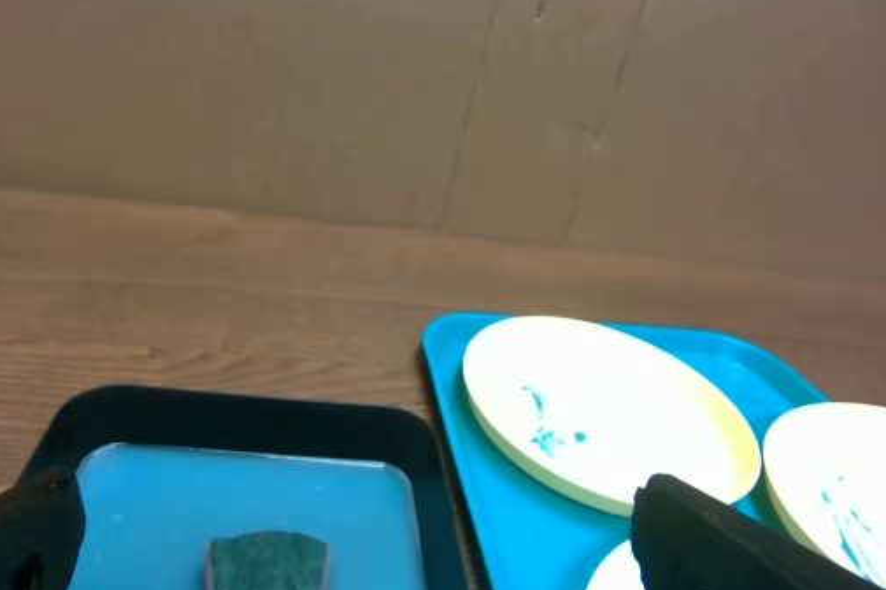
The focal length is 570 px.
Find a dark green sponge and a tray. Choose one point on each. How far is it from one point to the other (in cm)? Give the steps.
Dark green sponge: at (265, 566), depth ≈ 23.2 cm
Tray: at (546, 536), depth ≈ 29.5 cm
Offset across the image ≈ 13.6 cm
Depth offset = 29.5 - 23.2 = 6.3 cm
Straight-line distance = sqrt(offset across the image^2 + depth offset^2) = sqrt(13.6^2 + 6.3^2) = 15.0 cm
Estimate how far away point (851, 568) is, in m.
0.296
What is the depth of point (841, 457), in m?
0.367
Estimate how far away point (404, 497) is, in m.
0.298
